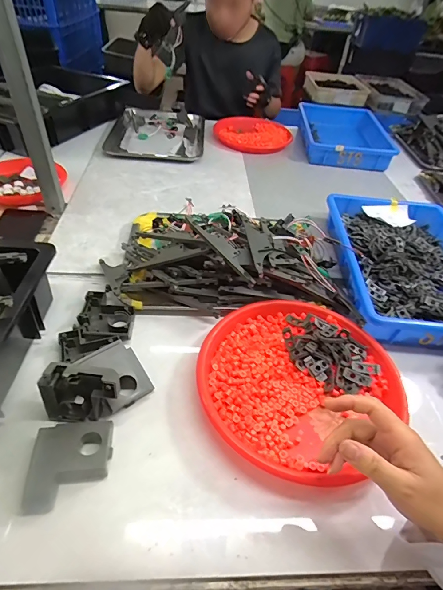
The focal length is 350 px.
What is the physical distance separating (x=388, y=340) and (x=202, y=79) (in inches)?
49.67

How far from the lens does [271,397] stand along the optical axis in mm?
435

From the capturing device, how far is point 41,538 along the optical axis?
0.321 metres

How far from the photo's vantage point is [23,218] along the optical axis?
702 millimetres

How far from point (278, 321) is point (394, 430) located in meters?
0.252

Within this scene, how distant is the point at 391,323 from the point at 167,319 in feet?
1.063

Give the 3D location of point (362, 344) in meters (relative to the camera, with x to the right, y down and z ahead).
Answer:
(0.198, 0.070, 0.490)

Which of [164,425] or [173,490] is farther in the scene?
[164,425]

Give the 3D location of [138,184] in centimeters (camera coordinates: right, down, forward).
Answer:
(-19.8, -26.5, 83.3)

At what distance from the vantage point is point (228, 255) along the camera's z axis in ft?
1.653

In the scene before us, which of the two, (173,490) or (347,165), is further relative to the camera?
(347,165)

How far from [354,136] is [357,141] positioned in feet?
0.072

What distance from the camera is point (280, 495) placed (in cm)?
36.7

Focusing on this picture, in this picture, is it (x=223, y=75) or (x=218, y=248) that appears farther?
(x=223, y=75)

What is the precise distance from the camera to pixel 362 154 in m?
0.955

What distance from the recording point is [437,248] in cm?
70.1

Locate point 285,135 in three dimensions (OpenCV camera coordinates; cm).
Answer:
(19.8, -49.5, 108.5)

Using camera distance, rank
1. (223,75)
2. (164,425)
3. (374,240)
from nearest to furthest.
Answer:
(164,425) → (374,240) → (223,75)

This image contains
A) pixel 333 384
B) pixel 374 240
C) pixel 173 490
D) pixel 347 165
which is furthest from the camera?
pixel 347 165

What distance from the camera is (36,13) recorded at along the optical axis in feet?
6.294

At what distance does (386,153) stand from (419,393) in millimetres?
751

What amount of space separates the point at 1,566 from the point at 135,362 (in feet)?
0.721

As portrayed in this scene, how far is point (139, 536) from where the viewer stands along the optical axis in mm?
326
